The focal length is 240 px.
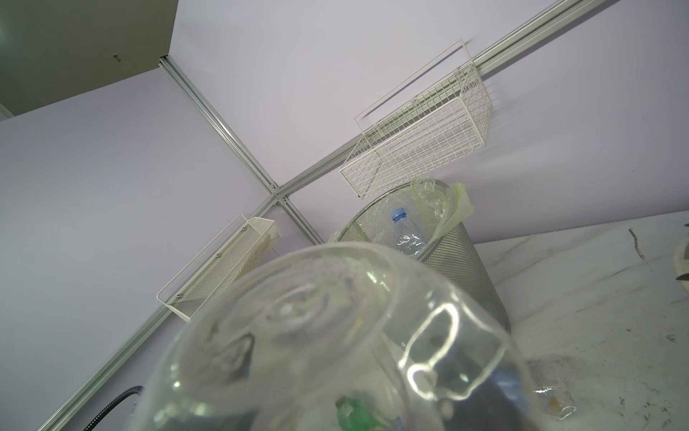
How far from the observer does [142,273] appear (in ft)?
2.099

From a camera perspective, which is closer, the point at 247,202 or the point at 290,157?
the point at 290,157

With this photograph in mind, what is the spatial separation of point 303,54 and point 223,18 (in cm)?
24.0

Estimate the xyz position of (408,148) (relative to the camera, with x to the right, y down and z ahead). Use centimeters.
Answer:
(16.4, -13.4, 57.8)

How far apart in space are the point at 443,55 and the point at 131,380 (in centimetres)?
96.1

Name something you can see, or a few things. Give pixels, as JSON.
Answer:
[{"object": "clear bottle", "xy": [336, 336]}]

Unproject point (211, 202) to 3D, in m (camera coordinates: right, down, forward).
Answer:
(-0.424, -0.021, 0.799)

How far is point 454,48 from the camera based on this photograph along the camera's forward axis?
0.439 metres

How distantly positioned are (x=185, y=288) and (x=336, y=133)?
0.584m

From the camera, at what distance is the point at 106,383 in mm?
552

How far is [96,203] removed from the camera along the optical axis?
2.005 ft

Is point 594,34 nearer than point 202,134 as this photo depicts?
Yes

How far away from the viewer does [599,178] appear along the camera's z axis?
18.25 inches

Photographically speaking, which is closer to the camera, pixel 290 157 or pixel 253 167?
pixel 290 157

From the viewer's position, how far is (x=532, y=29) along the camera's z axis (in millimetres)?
373

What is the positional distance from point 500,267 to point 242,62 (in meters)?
0.823

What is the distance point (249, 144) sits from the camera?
866 millimetres

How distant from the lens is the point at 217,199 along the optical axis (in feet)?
2.661
